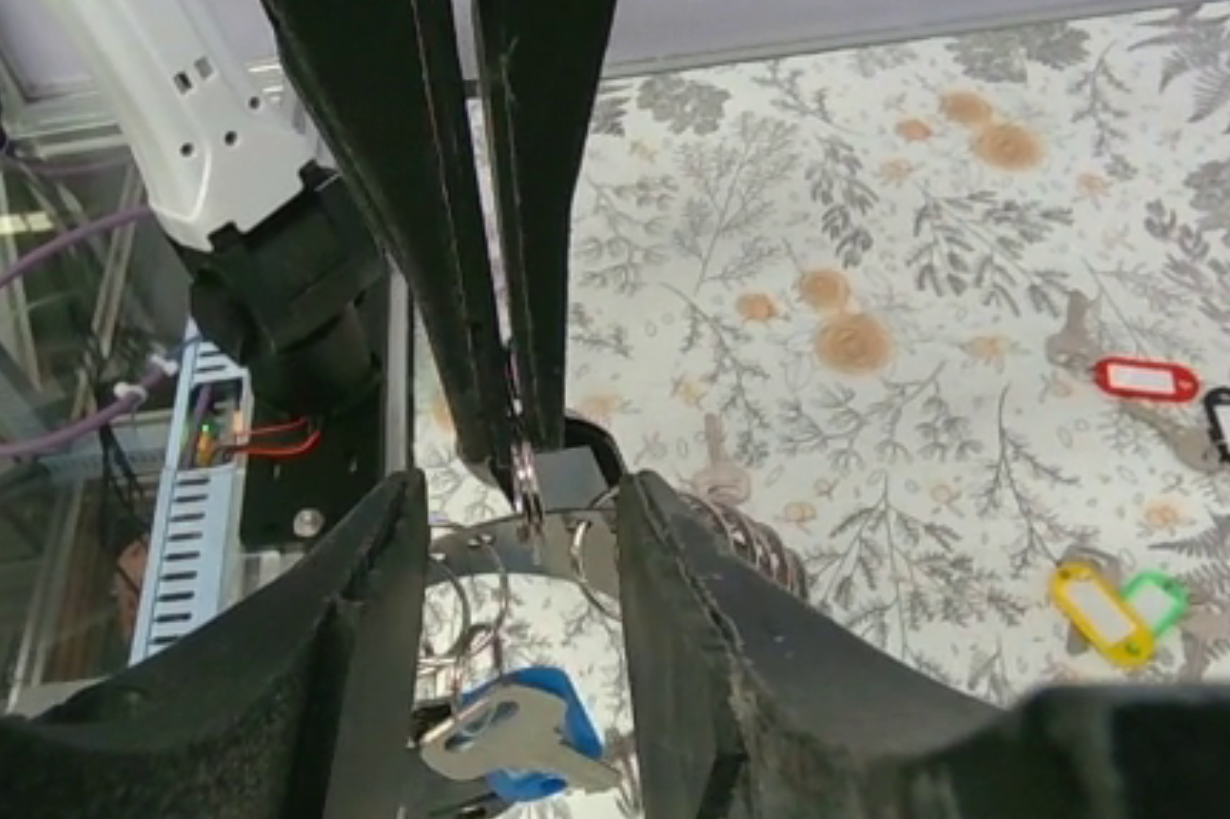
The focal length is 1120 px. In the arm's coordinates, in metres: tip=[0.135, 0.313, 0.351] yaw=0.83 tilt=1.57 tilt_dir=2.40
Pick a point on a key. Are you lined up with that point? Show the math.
Key: at (509, 731)
Going straight down, the gripper lands at: (571, 684)
Error right in the image ≈ -0.012 m
Error up in the image ≈ -0.007 m
Image right, in the arm's axes = (cos(yaw), sin(yaw)) = (cos(0.83), sin(0.83)) = (0.675, 0.738)
Image up, in the arm's axes = (-sin(yaw), cos(yaw)) = (-0.738, 0.675)
Move = error right · image right + error up · image up = -0.012 · (0.675, 0.738) + (-0.007) · (-0.738, 0.675) = (-0.003, -0.014) m
Target = tip + move = (0.135, 0.313) + (-0.003, -0.014) = (0.132, 0.299) m
Distance to move = √((-0.003)² + (-0.014)²) = 0.014 m
Lined up (within 0.02 m)? 0.014 < 0.02, so yes
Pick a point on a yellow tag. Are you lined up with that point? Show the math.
Yellow tag: at (1085, 597)
Going straight down, the gripper lands at: (571, 684)
Error right in the image ≈ 0.198 m
Error up in the image ≈ 0.147 m
Image right, in the arm's axes = (cos(yaw), sin(yaw)) = (cos(0.83), sin(0.83)) = (0.675, 0.738)
Image up, in the arm's axes = (-sin(yaw), cos(yaw)) = (-0.738, 0.675)
Move = error right · image right + error up · image up = 0.198 · (0.675, 0.738) + 0.147 · (-0.738, 0.675) = (0.025, 0.245) m
Target = tip + move = (0.135, 0.313) + (0.025, 0.245) = (0.160, 0.558) m
Distance to move = √(0.025² + 0.245²) = 0.246 m
Lined up (within 0.02 m)? 0.246 ≥ 0.02, so no
